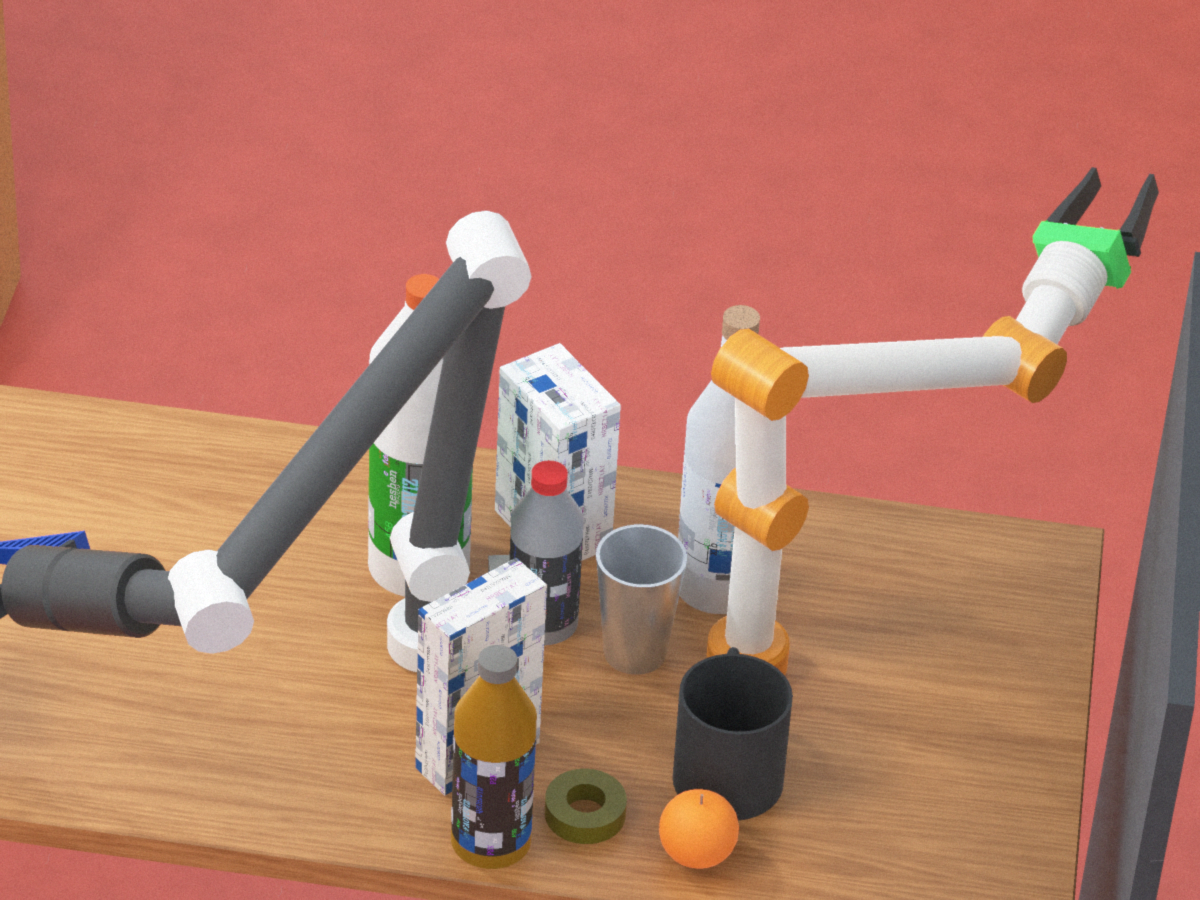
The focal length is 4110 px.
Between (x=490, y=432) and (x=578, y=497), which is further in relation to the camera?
(x=490, y=432)

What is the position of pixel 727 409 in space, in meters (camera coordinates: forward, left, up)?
(3.392, -0.105, 0.033)

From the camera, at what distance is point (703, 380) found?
5.001m

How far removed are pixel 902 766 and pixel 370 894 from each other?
109.5 cm

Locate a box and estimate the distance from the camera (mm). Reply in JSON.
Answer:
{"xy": [458, 647], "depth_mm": 3250}

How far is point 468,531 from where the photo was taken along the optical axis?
3.516 m

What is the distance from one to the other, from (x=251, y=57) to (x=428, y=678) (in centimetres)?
229.3

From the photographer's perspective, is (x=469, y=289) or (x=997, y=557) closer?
(x=469, y=289)

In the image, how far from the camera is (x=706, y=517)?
3.458 meters

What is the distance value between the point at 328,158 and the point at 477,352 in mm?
2082

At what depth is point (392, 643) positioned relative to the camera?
11.329ft

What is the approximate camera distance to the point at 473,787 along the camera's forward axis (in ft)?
10.629

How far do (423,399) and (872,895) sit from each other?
545 millimetres

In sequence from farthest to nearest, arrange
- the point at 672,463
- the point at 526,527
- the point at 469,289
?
the point at 672,463 > the point at 526,527 > the point at 469,289

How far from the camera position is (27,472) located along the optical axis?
3.623 metres

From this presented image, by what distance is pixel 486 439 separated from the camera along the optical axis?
16.088 feet

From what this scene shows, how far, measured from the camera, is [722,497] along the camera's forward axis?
10.984 feet

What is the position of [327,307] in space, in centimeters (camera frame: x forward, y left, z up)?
(507.3, 33.6, 17.6)
